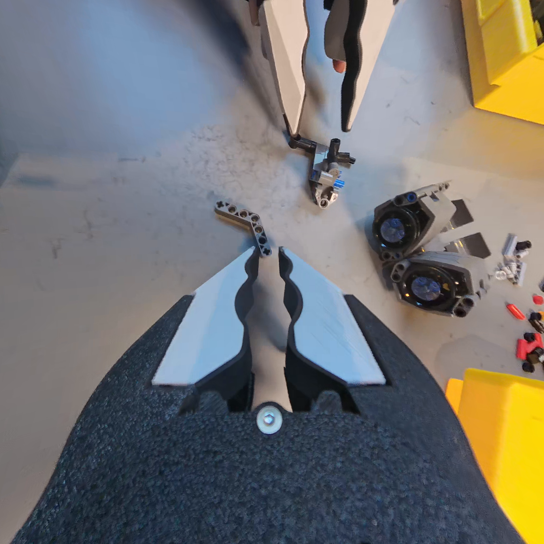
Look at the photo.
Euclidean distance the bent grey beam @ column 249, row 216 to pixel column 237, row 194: 0.021 m
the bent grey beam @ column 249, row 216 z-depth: 0.154 m
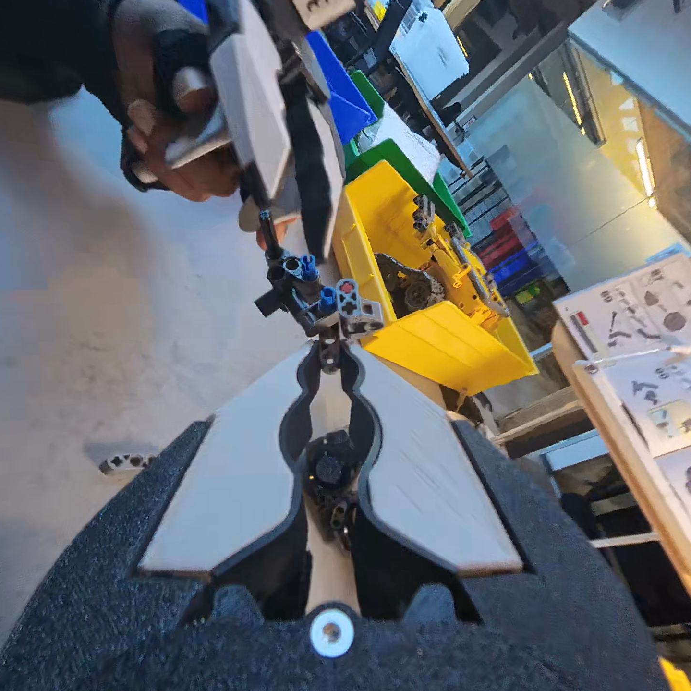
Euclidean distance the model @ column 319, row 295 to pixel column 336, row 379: 0.211 m
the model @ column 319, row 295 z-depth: 0.138 m
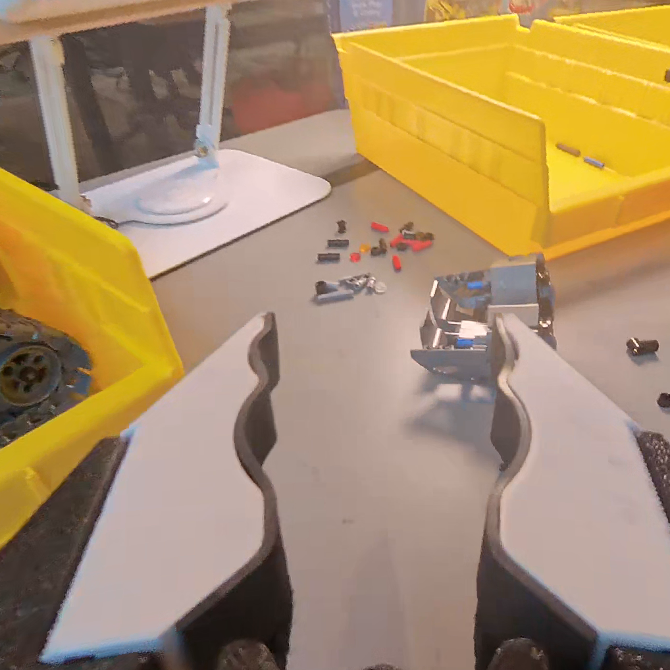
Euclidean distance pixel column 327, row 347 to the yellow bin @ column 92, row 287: 0.125 m
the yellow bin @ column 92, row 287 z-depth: 0.243 m
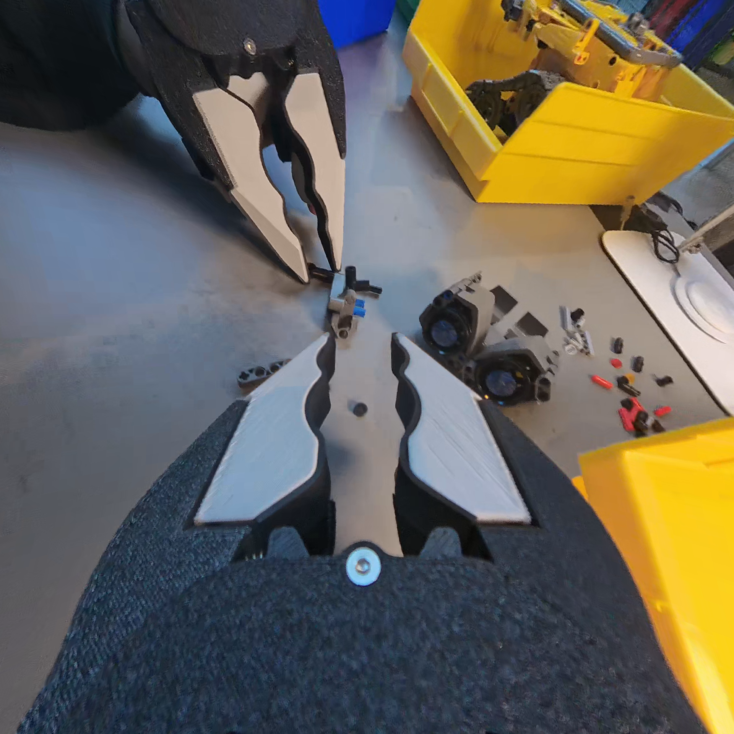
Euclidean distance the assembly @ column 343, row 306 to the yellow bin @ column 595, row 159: 0.298 m
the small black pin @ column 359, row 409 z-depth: 0.177 m
